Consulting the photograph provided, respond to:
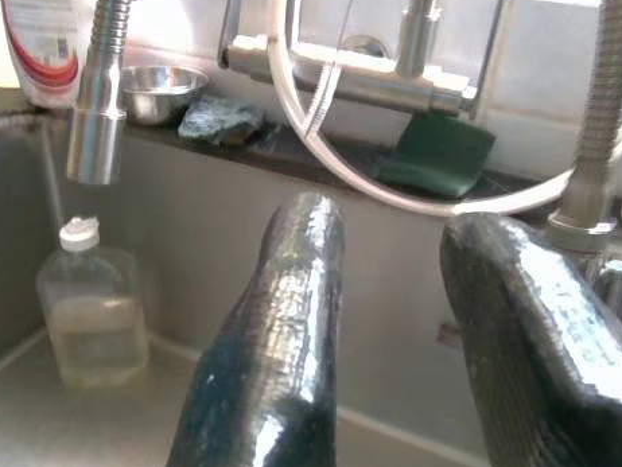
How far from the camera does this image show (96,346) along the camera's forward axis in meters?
0.477

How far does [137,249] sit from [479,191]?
0.304 meters

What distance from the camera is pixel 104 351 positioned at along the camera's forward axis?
1.579ft

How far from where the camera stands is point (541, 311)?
0.209 ft

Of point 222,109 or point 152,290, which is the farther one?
point 152,290

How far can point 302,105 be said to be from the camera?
0.365m

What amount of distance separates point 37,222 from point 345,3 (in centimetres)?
33.6

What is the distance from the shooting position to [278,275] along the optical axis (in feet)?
0.228

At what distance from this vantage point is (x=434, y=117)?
391 mm

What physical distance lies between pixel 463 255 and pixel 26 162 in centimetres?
47.5

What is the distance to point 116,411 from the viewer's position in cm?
47.7

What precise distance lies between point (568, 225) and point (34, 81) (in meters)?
0.426

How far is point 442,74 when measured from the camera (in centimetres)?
34.0

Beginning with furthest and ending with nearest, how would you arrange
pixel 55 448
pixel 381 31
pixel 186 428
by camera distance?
pixel 55 448, pixel 381 31, pixel 186 428

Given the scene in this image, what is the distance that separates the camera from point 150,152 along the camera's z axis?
43.6 cm

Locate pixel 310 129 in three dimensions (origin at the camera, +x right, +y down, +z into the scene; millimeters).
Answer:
(0, -67, 344)

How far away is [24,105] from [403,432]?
0.430m

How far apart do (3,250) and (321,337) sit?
0.488 meters

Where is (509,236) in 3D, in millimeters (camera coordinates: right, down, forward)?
(29, 0, 79)

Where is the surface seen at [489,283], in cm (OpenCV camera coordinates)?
(2.5, 0.7, 7.4)

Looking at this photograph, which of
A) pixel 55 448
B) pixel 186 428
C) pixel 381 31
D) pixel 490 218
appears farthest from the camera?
pixel 55 448

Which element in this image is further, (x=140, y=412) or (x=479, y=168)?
(x=140, y=412)

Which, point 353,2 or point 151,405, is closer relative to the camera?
point 353,2
